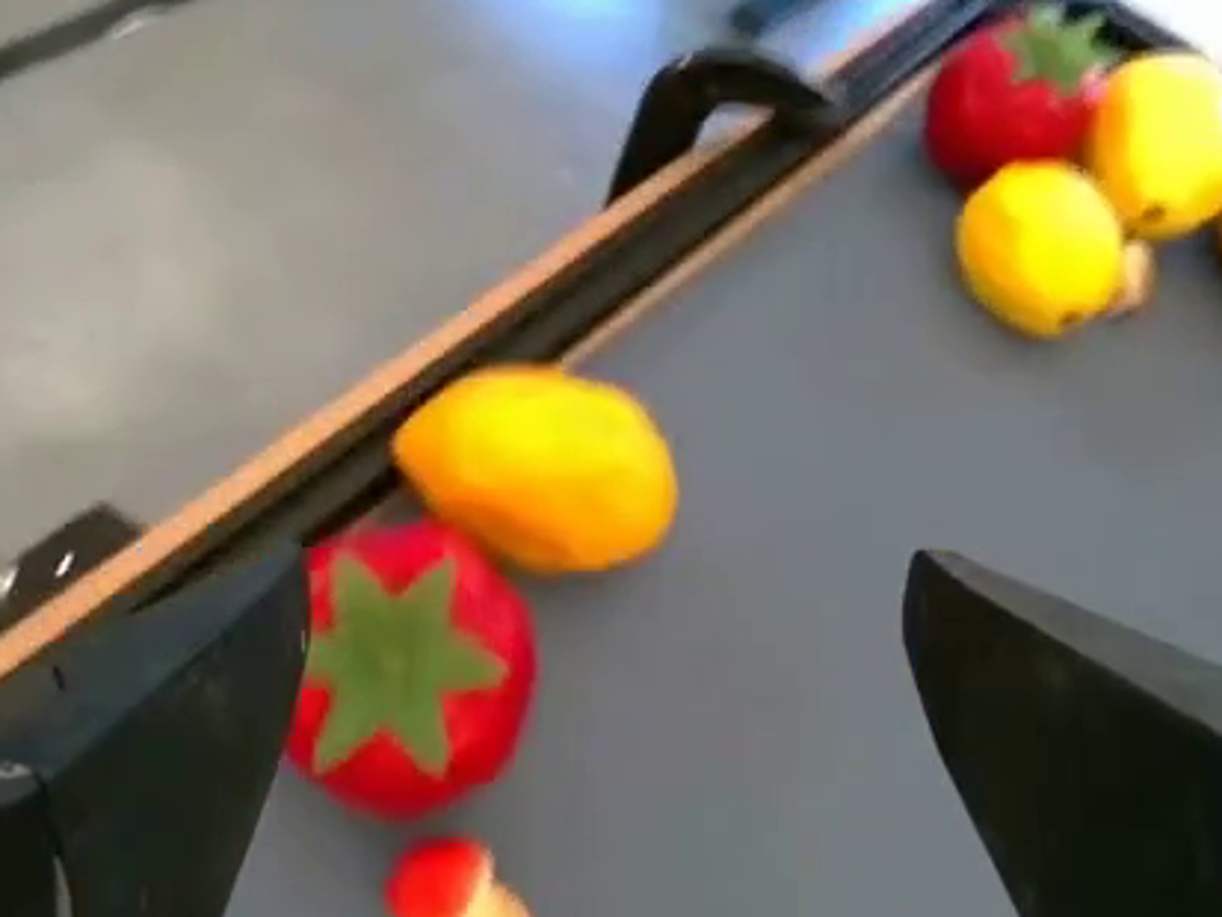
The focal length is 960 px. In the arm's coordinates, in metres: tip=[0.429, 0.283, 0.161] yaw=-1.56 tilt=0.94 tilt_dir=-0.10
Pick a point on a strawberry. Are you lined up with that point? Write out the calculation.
Strawberry: pixel (406, 661)
Going straight down, the gripper lands at: (478, 840)
Gap right in the image ~ -0.021 m
Gap up in the image ~ 0.028 m
Image right, in the arm's axes = (cos(yaw), sin(yaw)) = (cos(-1.56), sin(-1.56)) = (0.011, -1.000)
Image up, in the arm's axes = (-sin(yaw), cos(yaw)) = (1.000, 0.011)
Move = gap right * image right + gap up * image up = -0.021 * (0.011, -1.000) + 0.028 * (1.000, 0.011) = (0.028, 0.021) m
New position = tip + move = (0.429, 0.283) + (0.028, 0.021) = (0.457, 0.304) m
Length of the move = sqrt(0.028**2 + 0.021**2) = 0.035 m
Lined up (within 0.02 m)? 0.035 >= 0.02, so no
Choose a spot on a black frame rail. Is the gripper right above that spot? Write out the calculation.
Black frame rail: pixel (764, 137)
Going straight down, the gripper lands at: (478, 840)
Gap right in the image ~ 0.111 m
Gap up in the image ~ 0.272 m
Image right, in the arm's axes = (cos(yaw), sin(yaw)) = (cos(-1.56), sin(-1.56)) = (0.011, -1.000)
Image up, in the arm's axes = (-sin(yaw), cos(yaw)) = (1.000, 0.011)
Move = gap right * image right + gap up * image up = 0.111 * (0.011, -1.000) + 0.272 * (1.000, 0.011) = (0.273, -0.108) m
New position = tip + move = (0.429, 0.283) + (0.273, -0.108) = (0.702, 0.175) m
Length of the move = sqrt(0.273**2 + (-0.108)**2) = 0.294 m
Lined up (within 0.02 m)? 0.294 >= 0.02, so no
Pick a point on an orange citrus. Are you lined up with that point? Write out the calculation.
Orange citrus: pixel (539, 465)
Going straight down, the gripper lands at: (478, 840)
Gap right in the image ~ 0.011 m
Gap up in the image ~ 0.088 m
Image right, in the arm's axes = (cos(yaw), sin(yaw)) = (cos(-1.56), sin(-1.56)) = (0.011, -1.000)
Image up, in the arm's axes = (-sin(yaw), cos(yaw)) = (1.000, 0.011)
Move = gap right * image right + gap up * image up = 0.011 * (0.011, -1.000) + 0.088 * (1.000, 0.011) = (0.088, -0.010) m
New position = tip + move = (0.429, 0.283) + (0.088, -0.010) = (0.517, 0.273) m
Length of the move = sqrt(0.088**2 + (-0.010)**2) = 0.089 m
Lined up (within 0.02 m)? 0.089 >= 0.02, so no
